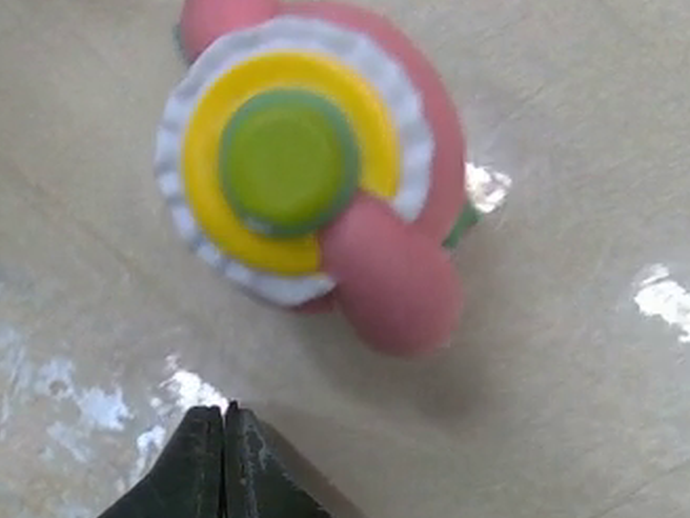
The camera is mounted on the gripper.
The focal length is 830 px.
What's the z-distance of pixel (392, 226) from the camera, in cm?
9.8 cm
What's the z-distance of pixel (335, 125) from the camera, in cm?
9.4 cm
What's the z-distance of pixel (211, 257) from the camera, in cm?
10.1 cm
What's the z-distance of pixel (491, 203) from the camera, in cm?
14.8 cm
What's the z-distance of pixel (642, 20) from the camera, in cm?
14.7 cm
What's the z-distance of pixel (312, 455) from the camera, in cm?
14.7 cm
